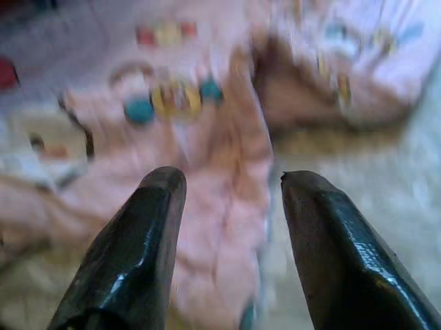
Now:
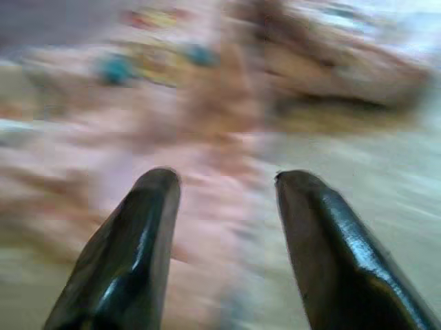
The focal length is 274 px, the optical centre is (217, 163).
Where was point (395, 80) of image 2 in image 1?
[326, 111]
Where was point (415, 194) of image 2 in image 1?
hidden
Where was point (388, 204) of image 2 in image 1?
hidden
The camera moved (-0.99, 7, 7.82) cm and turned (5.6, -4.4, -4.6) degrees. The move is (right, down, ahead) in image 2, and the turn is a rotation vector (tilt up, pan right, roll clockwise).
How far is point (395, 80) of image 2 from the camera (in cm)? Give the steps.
Same point in image 1: (326, 111)
Lens distortion: small
Without the rotation = (326, 111) rotated by (-5.6, 4.4, 4.6) degrees = (353, 147)
Parallax in y = 147 − 80 = 67 px
Pixels from centre = 147 − 163 = -16 px
Depth = (focal length × move down − pixels from centre × move ahead) ÷ parallax = (274 × 7 − (-16) × 7.82) ÷ 67 = (1918 − (-125.12)) ÷ 67 = 2043.12 ÷ 67 = 30.5 cm
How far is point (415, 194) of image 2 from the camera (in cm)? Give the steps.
Same point in image 1: hidden, so can't triangulate
Estimated depth ≈ 25.9 cm
